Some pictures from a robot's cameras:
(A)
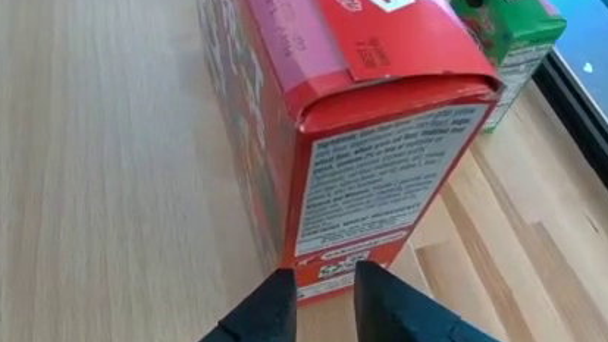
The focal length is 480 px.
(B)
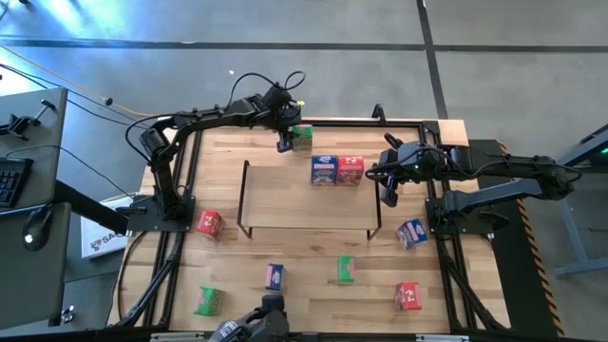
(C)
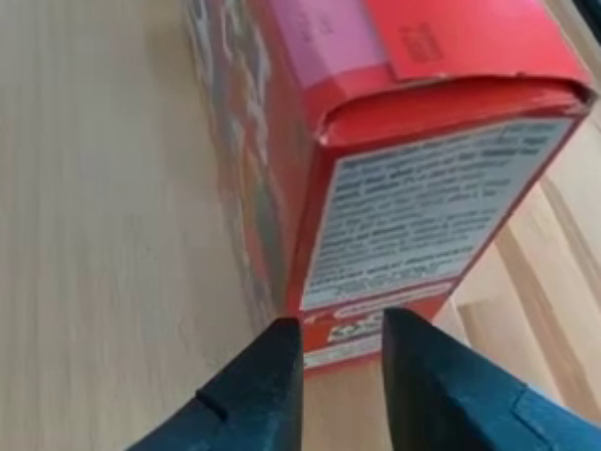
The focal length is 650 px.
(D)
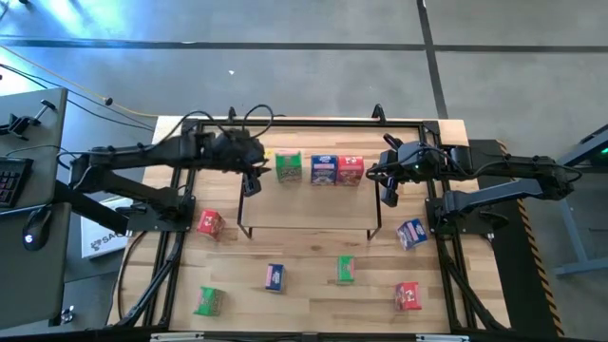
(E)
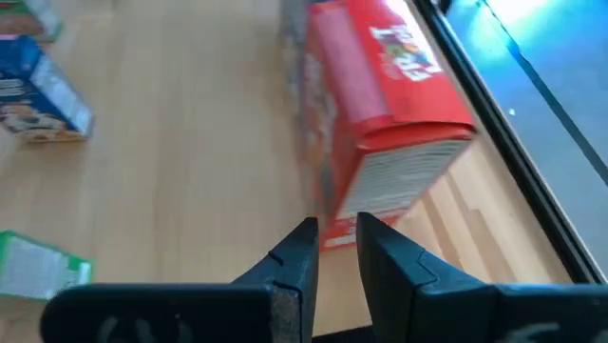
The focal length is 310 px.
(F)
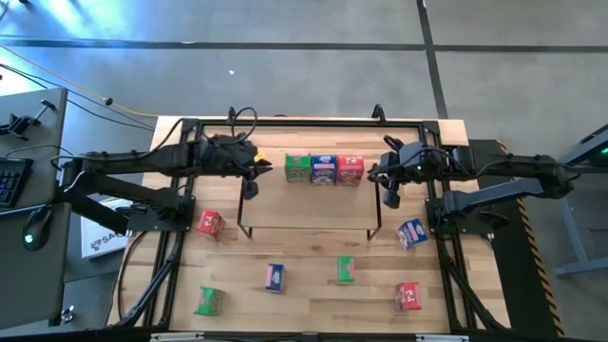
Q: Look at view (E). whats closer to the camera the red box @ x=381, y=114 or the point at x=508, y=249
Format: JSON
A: {"answer": "red box @ x=381, y=114"}
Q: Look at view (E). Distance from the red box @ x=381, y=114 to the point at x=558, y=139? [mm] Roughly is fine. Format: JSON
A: {"answer_mm": 2034}
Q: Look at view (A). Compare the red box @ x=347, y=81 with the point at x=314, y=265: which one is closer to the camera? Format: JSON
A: {"answer": "red box @ x=347, y=81"}
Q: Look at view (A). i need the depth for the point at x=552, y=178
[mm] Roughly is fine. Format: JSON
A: {"answer_mm": 411}
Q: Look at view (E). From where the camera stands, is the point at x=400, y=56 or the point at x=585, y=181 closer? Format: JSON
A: {"answer": "point at x=400, y=56"}
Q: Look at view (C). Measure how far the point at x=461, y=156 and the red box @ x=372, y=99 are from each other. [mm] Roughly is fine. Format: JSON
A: {"answer_mm": 18}
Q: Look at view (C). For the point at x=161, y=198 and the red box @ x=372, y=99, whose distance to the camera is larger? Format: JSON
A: {"answer": "point at x=161, y=198"}
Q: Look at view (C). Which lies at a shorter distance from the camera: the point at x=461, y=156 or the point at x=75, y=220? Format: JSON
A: {"answer": "point at x=461, y=156"}
